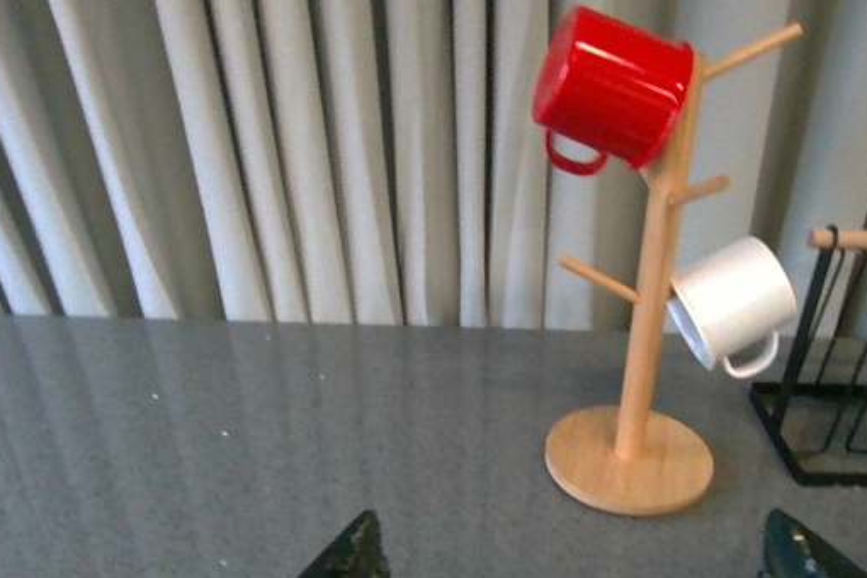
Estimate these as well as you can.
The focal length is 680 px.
Would the wooden mug tree sit on the left once the photo is rotated through 180 degrees?
yes

If only the left half of the picture were blacked out, would the red mug near [616, 87] be mostly blacked out too?
no

If the items were numbered upward starting from the bottom of the picture, which of the small white mug near [735, 305] or the red mug near [616, 87] gets the larger number?
the red mug

